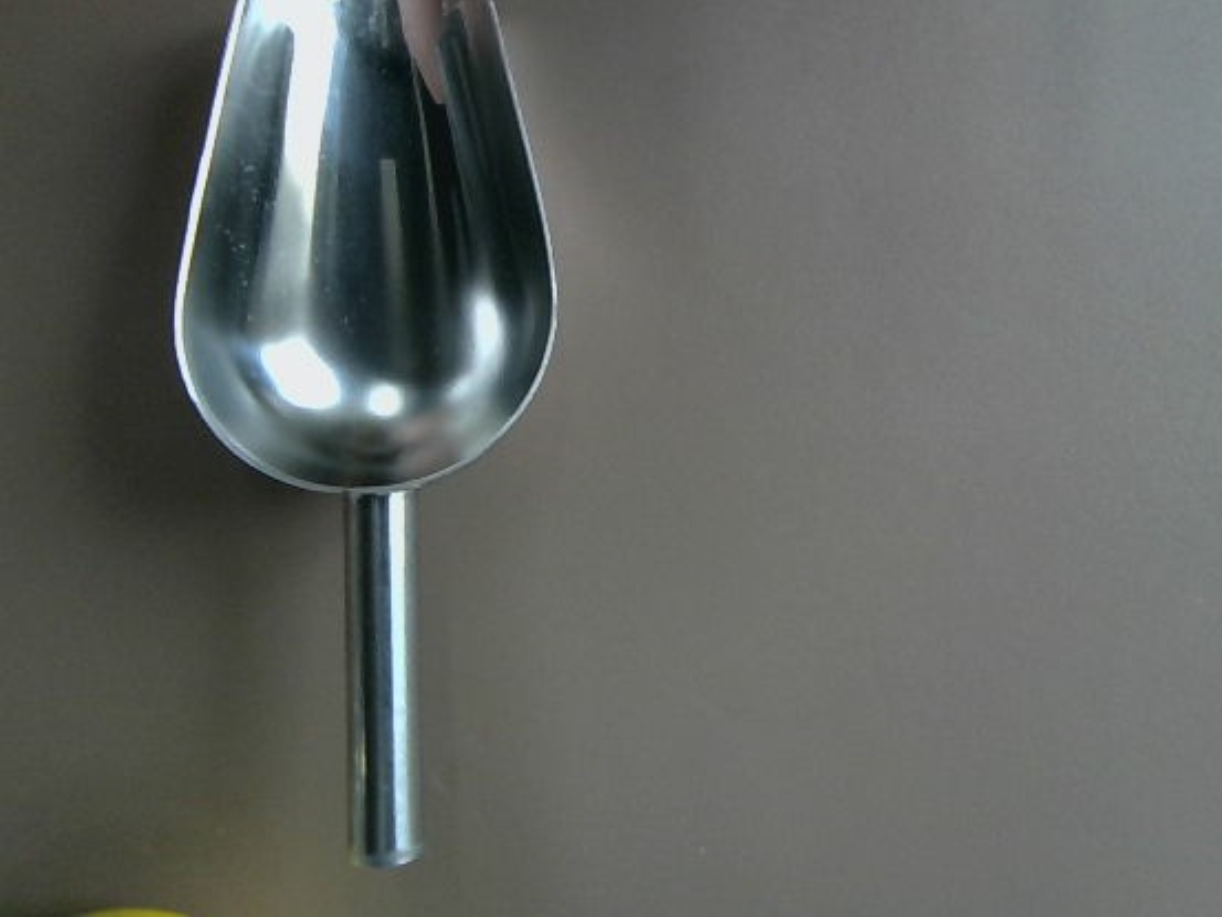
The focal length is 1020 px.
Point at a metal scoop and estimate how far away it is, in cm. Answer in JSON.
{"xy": [365, 288], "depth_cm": 28.6}
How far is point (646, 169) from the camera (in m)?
0.31
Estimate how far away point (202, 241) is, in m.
0.27
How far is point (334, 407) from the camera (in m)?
0.28
